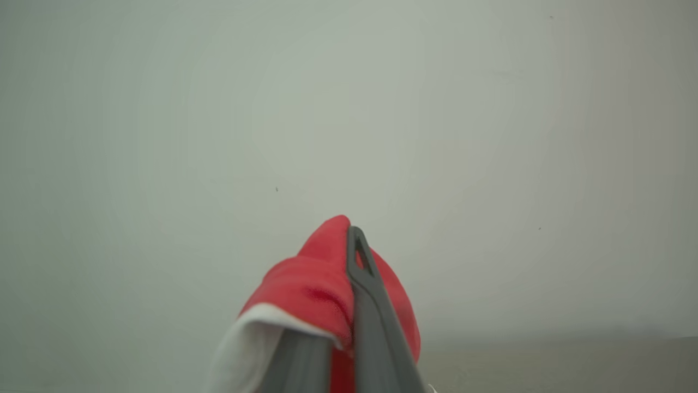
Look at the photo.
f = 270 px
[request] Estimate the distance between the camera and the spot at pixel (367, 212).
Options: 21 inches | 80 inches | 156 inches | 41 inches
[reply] 21 inches
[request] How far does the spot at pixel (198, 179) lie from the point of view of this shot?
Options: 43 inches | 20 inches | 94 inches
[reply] 20 inches
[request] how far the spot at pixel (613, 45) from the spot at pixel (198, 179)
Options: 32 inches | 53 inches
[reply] 32 inches
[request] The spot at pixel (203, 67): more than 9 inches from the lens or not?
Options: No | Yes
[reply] Yes
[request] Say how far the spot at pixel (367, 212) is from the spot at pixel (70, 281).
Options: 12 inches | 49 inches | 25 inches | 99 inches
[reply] 25 inches
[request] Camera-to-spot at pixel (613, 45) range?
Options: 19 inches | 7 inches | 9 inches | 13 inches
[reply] 19 inches
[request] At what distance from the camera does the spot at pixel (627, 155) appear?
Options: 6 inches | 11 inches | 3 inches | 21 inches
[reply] 21 inches
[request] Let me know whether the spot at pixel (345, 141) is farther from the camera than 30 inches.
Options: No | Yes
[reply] No
